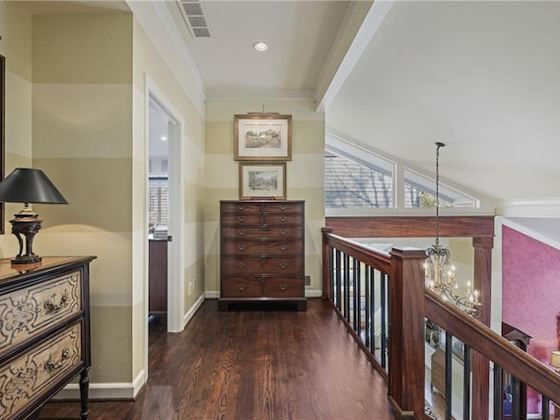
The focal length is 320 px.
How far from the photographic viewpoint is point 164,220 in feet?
21.5

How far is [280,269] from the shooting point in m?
3.64

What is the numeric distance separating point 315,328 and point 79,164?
2.43 m

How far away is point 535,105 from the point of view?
293 cm

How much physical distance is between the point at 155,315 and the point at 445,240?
590 cm

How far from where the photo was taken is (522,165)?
417 centimetres

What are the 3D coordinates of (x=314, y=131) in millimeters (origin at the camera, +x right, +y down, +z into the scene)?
(446, -1037, 4299)

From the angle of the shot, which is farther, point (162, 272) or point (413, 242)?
point (413, 242)

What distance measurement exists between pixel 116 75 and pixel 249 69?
1.93 m

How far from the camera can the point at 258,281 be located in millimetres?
3628

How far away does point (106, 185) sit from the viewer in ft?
6.33

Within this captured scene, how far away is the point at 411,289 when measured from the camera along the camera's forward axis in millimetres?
1786

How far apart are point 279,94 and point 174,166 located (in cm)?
190

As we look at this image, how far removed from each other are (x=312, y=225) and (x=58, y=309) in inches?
124

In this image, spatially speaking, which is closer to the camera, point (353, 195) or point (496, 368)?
point (496, 368)

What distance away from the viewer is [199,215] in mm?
3972

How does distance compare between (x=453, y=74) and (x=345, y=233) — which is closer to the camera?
(x=453, y=74)

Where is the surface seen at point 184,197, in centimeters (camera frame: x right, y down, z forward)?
(-95, -12, 320)

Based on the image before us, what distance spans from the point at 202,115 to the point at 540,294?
20.2 ft

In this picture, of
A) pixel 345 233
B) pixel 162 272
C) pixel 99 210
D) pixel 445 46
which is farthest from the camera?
pixel 345 233

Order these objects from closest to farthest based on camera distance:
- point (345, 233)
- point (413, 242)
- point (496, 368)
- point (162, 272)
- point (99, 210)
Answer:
1. point (496, 368)
2. point (99, 210)
3. point (162, 272)
4. point (345, 233)
5. point (413, 242)

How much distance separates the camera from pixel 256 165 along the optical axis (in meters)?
4.26

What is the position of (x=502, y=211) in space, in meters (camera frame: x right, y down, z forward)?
(3.65, 0.03, 5.44)
